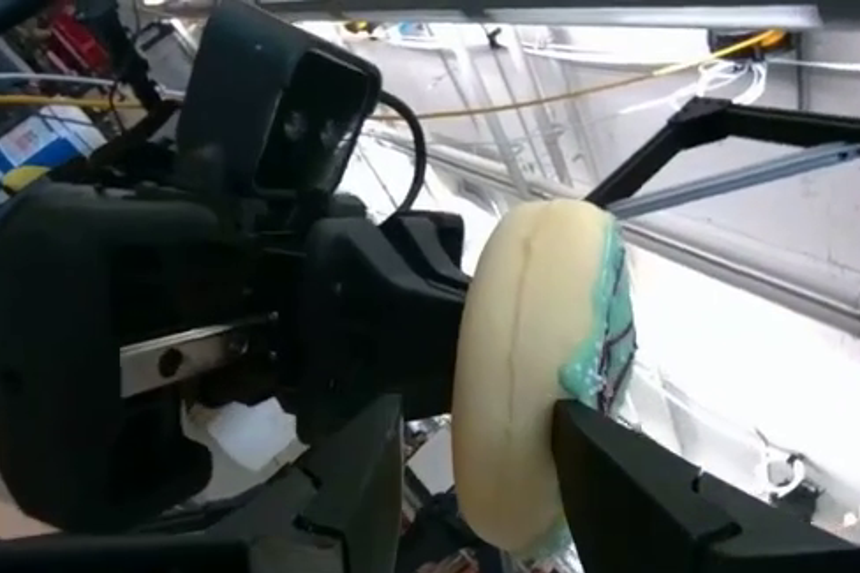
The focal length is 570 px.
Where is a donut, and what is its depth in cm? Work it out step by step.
Position in the image: (527, 388)
Endpoints: (509, 552), (573, 200)
Size in the image = sqrt((573 - 509)^2 + (552 - 200)^2) = 358 px
Actual size: about 7.4 cm
Distance = focal length * actual size / size in the image = 570 * 7.4 / 358 = 11.8 cm
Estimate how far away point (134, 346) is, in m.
0.108
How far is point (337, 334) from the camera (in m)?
0.146
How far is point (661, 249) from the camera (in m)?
3.291
